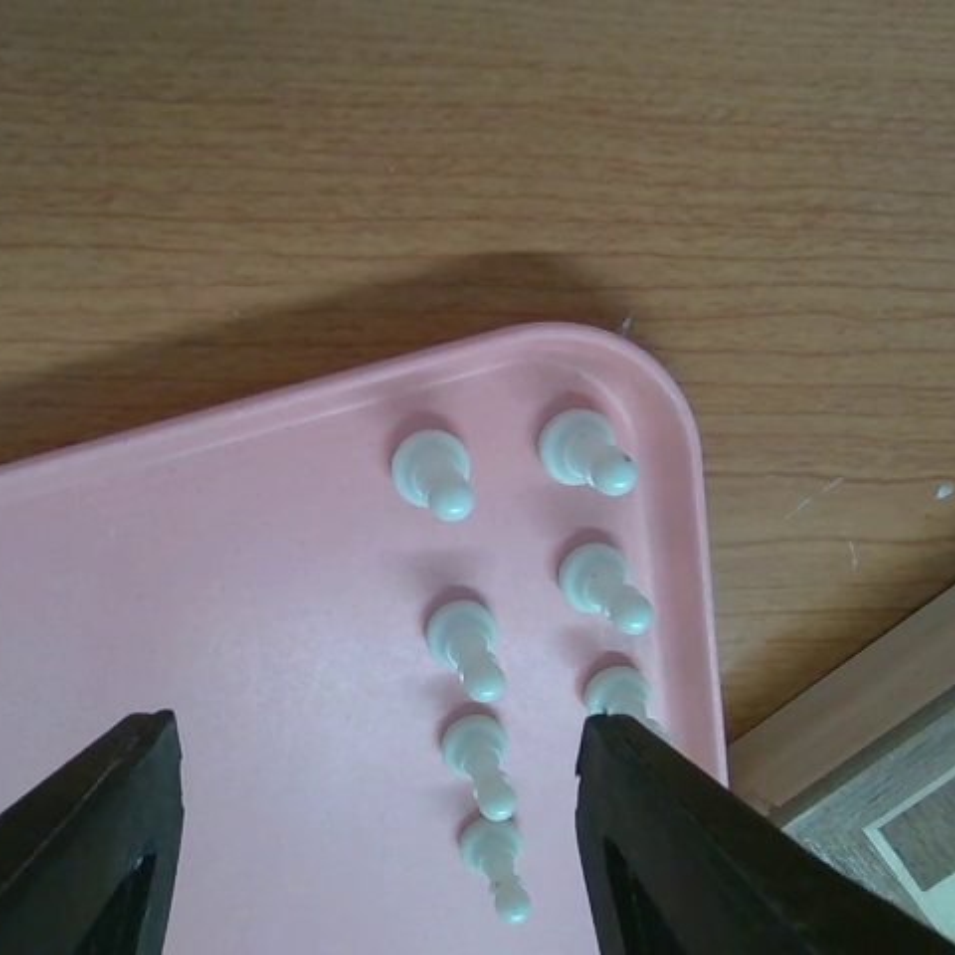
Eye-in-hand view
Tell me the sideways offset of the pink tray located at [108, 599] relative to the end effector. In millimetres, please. 56 mm to the left
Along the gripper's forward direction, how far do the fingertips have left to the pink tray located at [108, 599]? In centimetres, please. 6.2 cm
